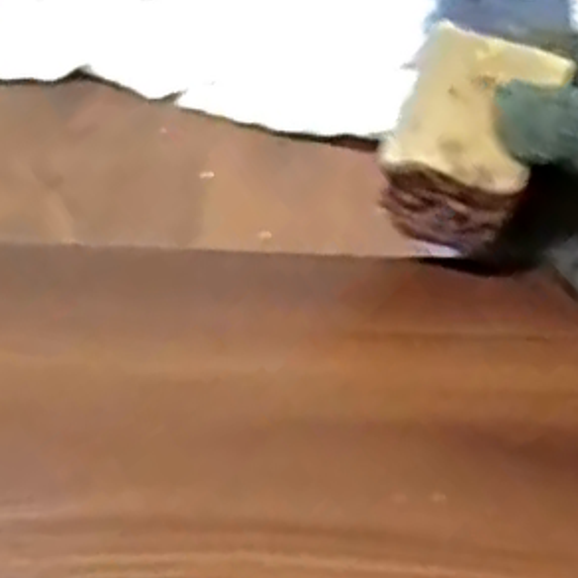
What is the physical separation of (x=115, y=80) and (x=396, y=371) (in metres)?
0.326

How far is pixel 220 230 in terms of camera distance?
579 millimetres

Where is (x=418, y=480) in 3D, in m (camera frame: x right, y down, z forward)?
(0.042, 0.061, 0.355)

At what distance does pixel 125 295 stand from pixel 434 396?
116 mm

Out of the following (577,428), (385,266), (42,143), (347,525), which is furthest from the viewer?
(42,143)

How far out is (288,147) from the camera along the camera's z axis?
0.607 m

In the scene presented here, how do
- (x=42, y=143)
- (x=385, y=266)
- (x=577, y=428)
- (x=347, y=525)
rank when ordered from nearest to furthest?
(x=347, y=525) < (x=577, y=428) < (x=385, y=266) < (x=42, y=143)

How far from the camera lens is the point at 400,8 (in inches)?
23.99

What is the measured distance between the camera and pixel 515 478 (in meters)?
0.361

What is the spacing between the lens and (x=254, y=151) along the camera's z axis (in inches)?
23.90

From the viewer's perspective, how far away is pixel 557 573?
1.109ft

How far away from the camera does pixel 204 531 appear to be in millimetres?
338

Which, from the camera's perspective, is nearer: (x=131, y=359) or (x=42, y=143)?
(x=131, y=359)

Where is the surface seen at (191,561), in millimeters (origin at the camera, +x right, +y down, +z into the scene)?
(-29, 82, 332)

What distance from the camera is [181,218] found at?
583mm

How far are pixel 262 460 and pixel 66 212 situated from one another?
265 mm

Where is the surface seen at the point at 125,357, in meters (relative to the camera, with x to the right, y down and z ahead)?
(-0.056, 0.023, 0.379)

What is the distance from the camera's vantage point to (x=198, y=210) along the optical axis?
0.586 metres

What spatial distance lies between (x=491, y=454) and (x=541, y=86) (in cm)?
12.3

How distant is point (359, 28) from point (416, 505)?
13.55 inches

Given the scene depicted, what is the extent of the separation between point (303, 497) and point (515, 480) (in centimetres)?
7.1

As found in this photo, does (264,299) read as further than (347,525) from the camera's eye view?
Yes
